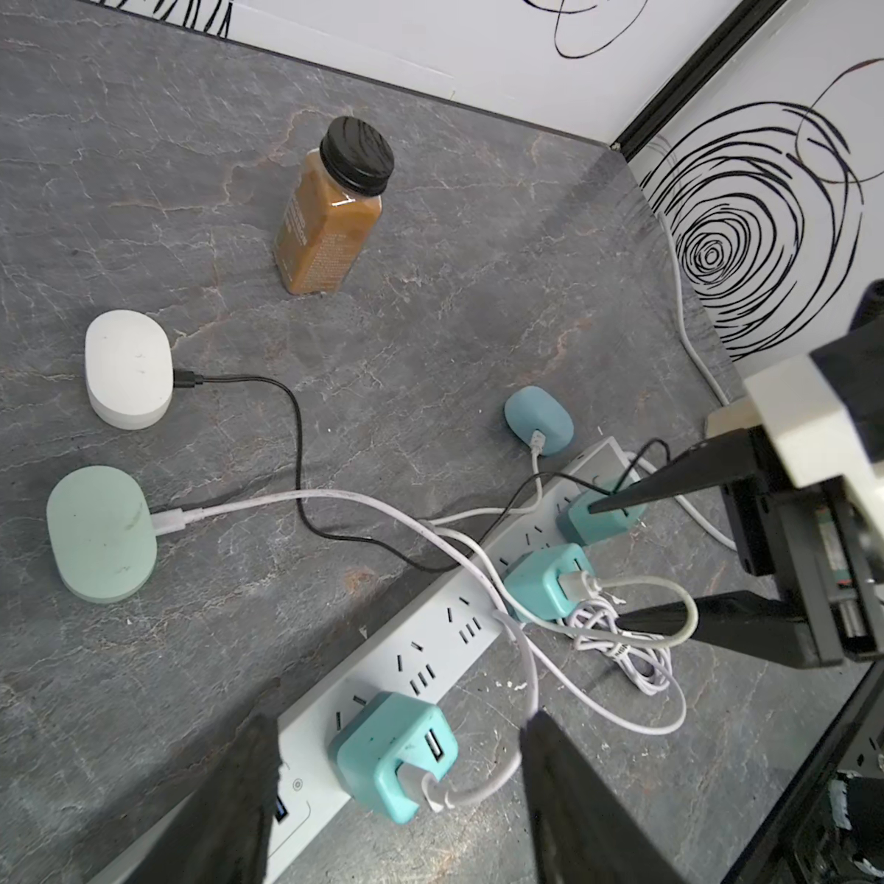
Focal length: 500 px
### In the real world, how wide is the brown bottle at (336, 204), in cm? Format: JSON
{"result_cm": 5.2}

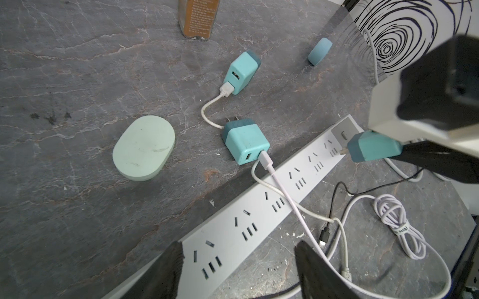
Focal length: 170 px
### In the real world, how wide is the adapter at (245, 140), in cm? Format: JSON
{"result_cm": 4.4}

